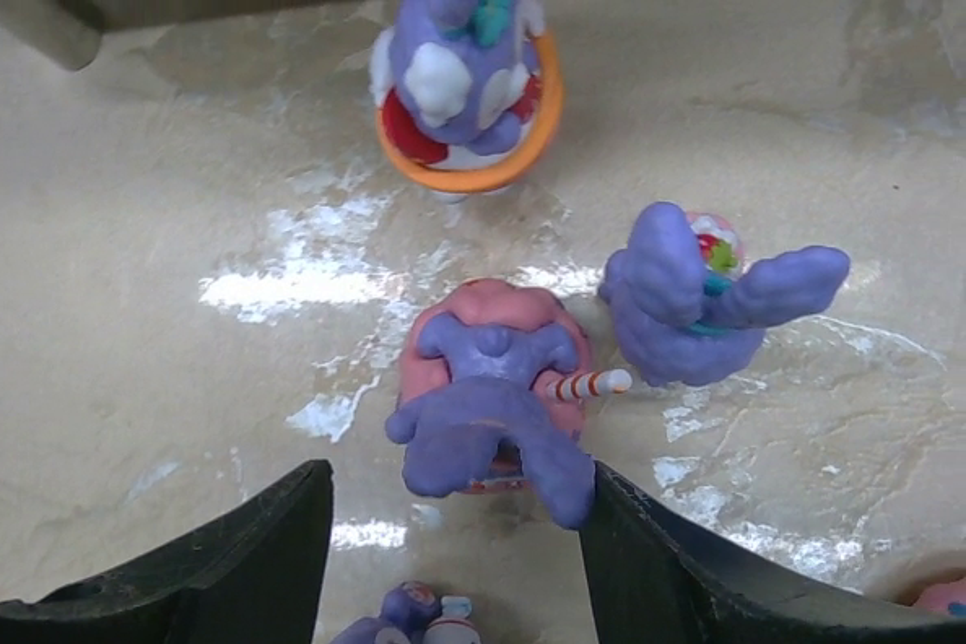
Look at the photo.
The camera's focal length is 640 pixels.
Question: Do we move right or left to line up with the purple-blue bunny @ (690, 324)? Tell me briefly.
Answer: Easy: right.

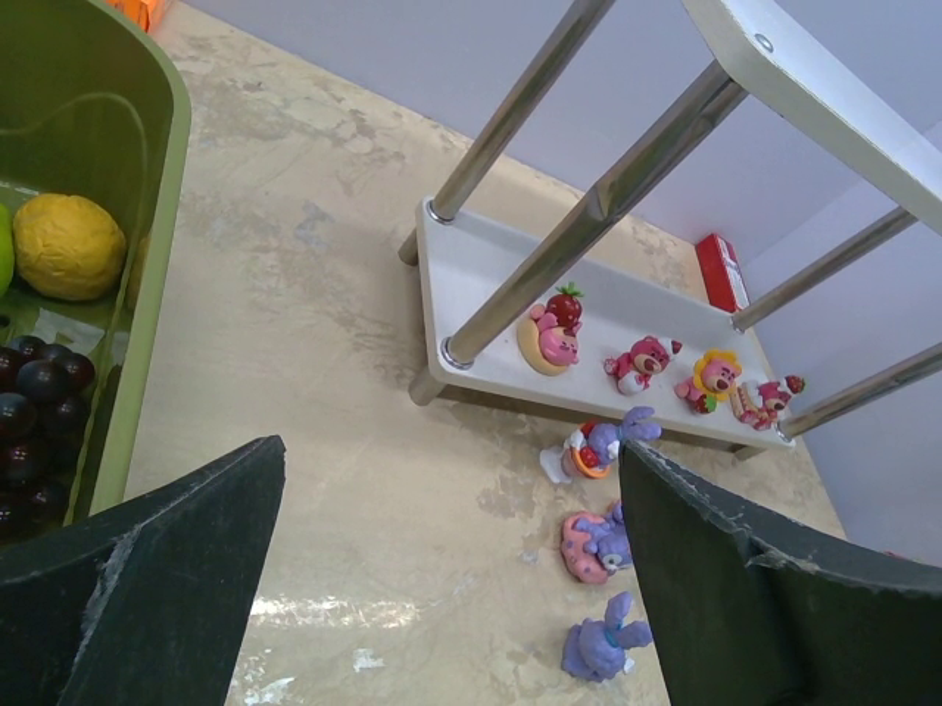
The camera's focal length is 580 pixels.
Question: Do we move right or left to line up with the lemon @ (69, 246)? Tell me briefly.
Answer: Easy: left.

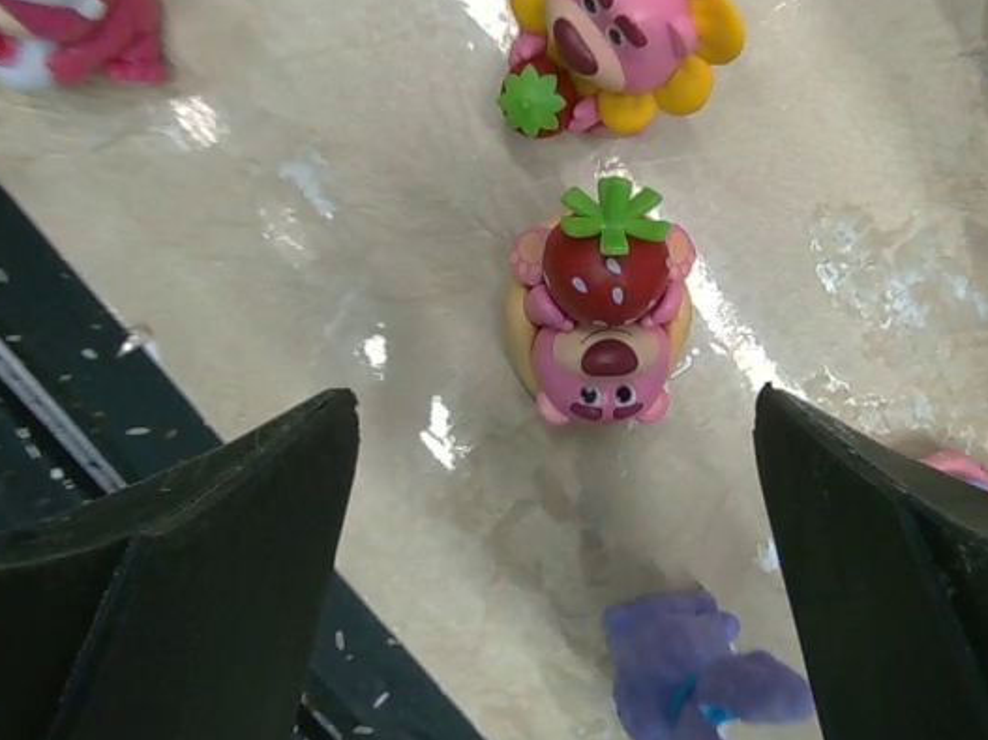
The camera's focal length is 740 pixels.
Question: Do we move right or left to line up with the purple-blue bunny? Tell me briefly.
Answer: Easy: right.

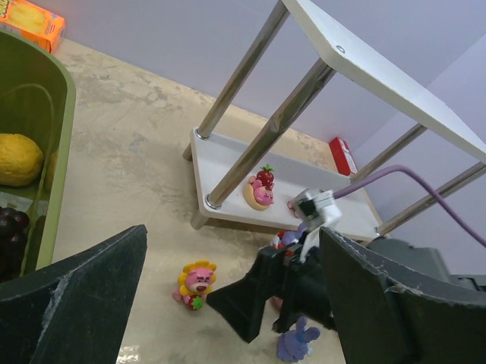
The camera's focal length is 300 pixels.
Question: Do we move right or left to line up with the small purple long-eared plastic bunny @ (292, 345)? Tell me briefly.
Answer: Easy: right.

